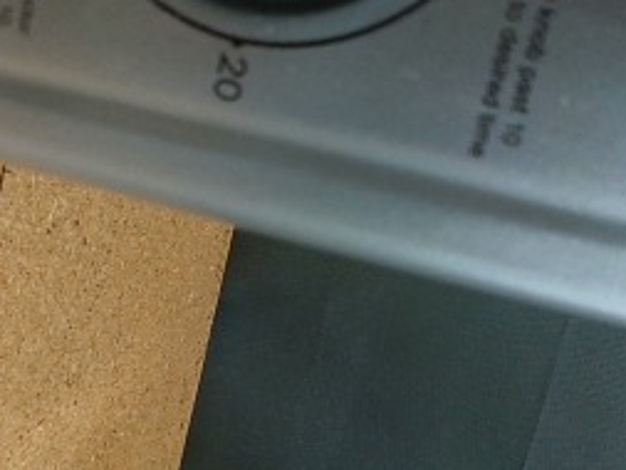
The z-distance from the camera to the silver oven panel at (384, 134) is 6.8 cm.
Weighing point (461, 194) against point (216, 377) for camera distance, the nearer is point (461, 194).
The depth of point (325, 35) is 6.8 cm.
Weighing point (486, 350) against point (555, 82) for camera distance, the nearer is point (555, 82).
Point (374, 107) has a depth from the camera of 6.8 cm.
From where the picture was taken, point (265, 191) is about 7.0 cm away.
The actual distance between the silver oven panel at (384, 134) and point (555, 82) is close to 1.5 cm.
